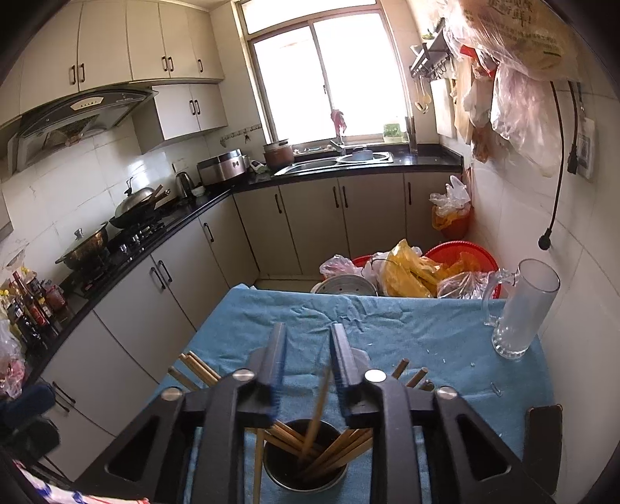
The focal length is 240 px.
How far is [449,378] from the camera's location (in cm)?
29.0

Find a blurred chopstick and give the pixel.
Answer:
[319,407]

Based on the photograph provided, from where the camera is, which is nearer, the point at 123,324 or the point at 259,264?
the point at 123,324

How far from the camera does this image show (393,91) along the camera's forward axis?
4.342 feet

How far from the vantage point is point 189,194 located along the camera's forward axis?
160.7cm

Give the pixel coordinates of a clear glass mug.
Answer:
(519,310)

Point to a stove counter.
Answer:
(128,240)

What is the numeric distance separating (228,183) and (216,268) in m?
0.62

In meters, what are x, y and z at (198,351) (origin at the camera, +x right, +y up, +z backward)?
(-0.222, -0.175, -0.438)

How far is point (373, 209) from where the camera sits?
4.280 ft

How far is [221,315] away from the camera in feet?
1.72

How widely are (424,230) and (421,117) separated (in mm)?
817

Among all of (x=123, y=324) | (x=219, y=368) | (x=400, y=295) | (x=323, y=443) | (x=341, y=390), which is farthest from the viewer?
(x=123, y=324)

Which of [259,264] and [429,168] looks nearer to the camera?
[429,168]

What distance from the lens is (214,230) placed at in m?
1.38

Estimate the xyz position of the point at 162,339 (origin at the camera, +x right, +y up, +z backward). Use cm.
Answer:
(-72.0, -35.9, -100.2)

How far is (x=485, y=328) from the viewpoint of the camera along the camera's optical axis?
337mm

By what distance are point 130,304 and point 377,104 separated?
6.611ft

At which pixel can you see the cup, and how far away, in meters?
[306,465], 0.183 meters

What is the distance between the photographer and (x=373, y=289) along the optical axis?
31.07 inches

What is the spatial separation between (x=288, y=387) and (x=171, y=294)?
0.98m
